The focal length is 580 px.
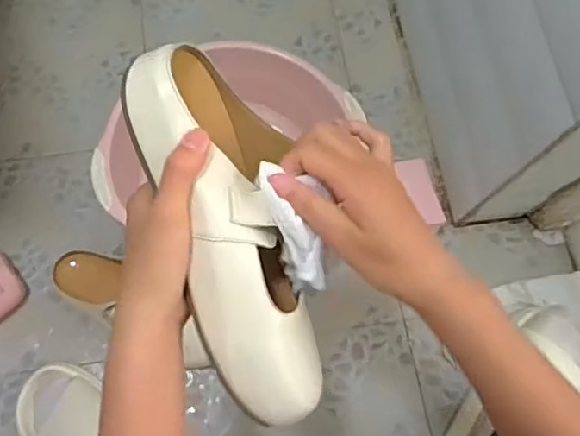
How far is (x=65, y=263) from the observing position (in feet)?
2.392

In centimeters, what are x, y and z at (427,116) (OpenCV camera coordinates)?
(20.3, -15.3, 90.3)

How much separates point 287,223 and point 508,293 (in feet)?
1.869

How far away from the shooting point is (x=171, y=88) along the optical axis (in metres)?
0.335

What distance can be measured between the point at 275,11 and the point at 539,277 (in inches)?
21.92

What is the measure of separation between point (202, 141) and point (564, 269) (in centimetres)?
67.8

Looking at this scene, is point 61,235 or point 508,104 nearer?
point 508,104

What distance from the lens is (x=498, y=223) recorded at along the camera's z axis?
867 mm

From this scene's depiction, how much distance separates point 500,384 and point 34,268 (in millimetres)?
617

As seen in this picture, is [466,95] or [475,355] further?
[466,95]

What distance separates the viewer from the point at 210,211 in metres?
0.343

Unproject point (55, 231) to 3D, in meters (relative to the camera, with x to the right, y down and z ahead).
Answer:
(-0.324, 0.019, 0.770)

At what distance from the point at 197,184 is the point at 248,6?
2.203ft

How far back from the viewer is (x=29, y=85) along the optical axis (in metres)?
0.843

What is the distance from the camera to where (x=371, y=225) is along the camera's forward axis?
346 millimetres

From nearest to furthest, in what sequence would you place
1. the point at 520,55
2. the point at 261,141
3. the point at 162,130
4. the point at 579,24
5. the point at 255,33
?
the point at 162,130, the point at 261,141, the point at 579,24, the point at 520,55, the point at 255,33

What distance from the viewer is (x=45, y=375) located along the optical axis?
0.676 m

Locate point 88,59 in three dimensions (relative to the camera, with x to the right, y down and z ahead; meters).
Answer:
(-0.310, -0.243, 0.861)

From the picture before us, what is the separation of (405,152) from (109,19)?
50.5cm

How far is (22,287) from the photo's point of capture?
73.9 centimetres

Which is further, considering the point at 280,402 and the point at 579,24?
the point at 579,24

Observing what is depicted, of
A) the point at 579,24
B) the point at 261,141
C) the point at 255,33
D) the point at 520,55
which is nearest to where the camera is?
the point at 261,141

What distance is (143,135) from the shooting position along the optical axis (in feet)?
1.123
